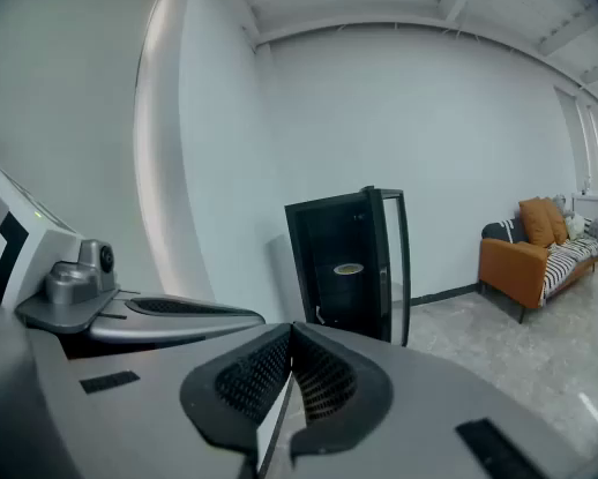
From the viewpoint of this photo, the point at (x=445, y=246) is 128.1 centimeters away.
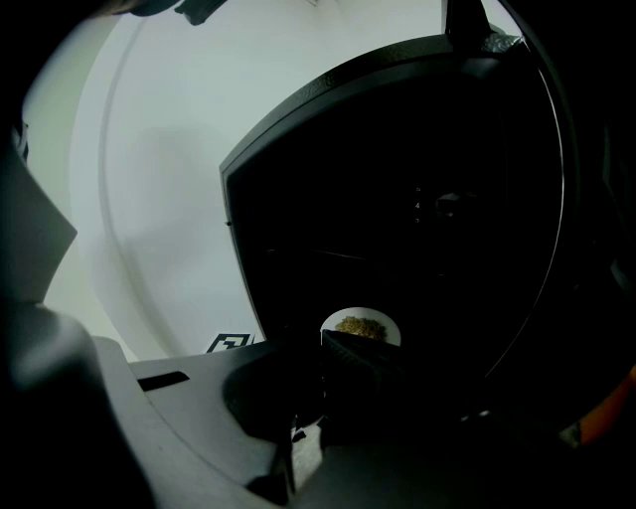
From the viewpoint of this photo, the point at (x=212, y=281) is 41.2 centimeters away.
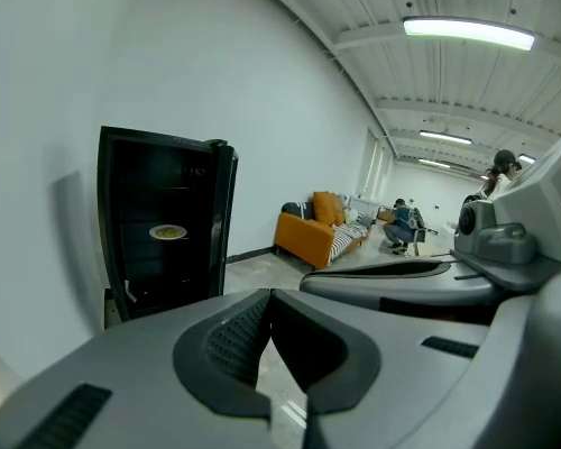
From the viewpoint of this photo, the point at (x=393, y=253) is 285.9 centimeters away.
